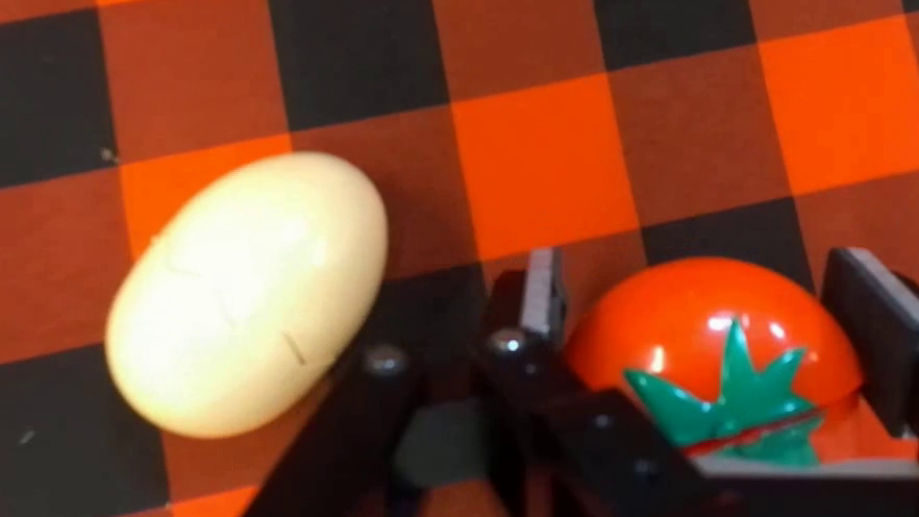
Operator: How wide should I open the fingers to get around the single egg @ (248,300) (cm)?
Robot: ~4.5 centimeters
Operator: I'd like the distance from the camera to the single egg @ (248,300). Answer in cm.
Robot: ~15.0 centimeters
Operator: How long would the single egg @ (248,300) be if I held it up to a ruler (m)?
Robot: ~0.065 meters
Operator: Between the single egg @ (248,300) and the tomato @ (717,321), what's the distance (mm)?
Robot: ~91 millimeters
